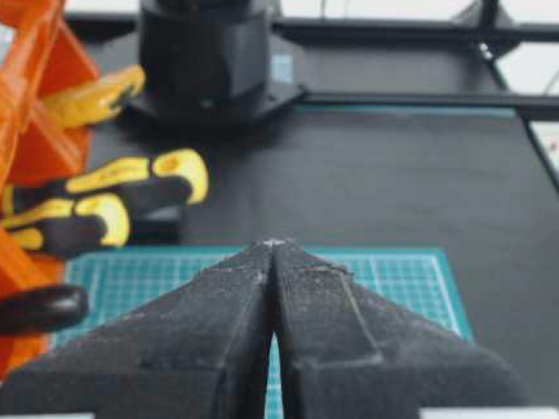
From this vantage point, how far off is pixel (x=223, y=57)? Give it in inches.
about 28.6 inches
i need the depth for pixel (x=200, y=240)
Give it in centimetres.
about 62.2 centimetres
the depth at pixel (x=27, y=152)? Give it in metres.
about 0.416 metres
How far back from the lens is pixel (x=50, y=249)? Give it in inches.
about 14.3 inches
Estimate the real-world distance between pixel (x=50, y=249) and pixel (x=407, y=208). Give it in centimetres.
about 37.0 centimetres
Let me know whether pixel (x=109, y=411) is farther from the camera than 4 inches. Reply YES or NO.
NO
